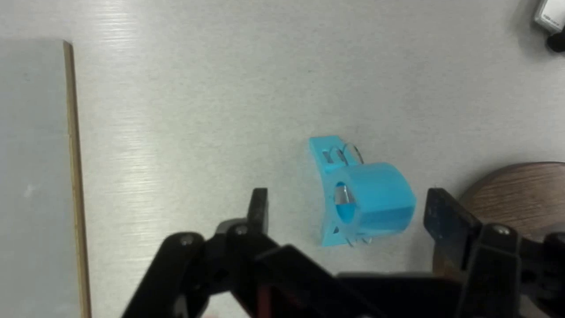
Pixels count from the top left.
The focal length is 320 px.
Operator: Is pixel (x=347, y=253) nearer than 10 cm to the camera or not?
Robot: Nope
